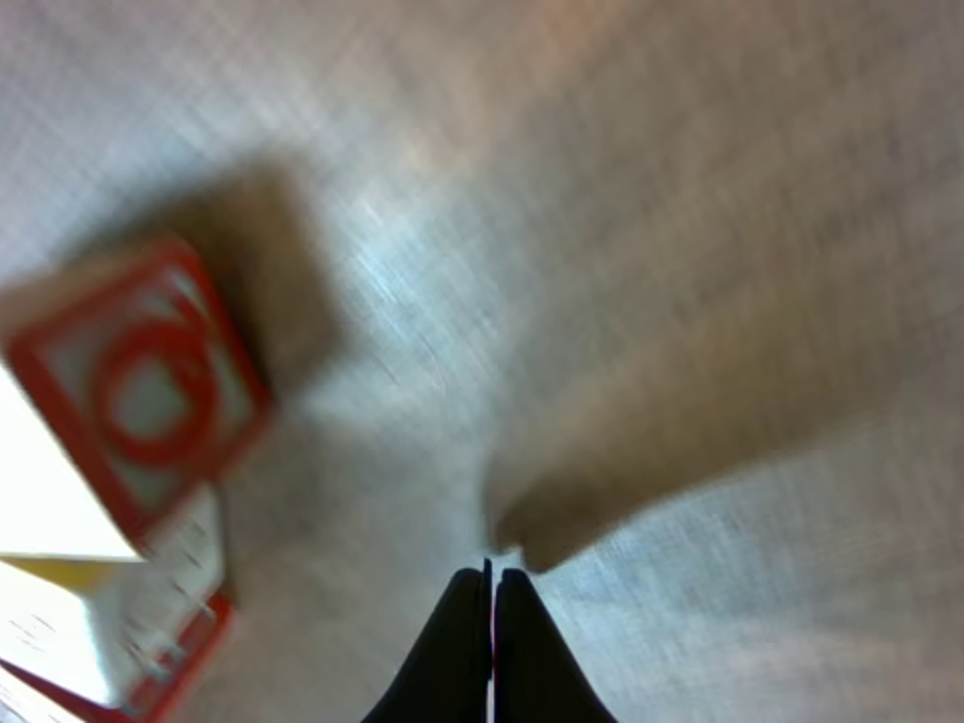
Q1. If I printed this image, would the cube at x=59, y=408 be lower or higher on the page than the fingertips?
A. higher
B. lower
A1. A. higher

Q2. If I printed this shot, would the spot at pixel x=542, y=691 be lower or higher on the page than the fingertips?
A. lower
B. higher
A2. A. lower

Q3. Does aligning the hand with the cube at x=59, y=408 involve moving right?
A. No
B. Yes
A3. A. No

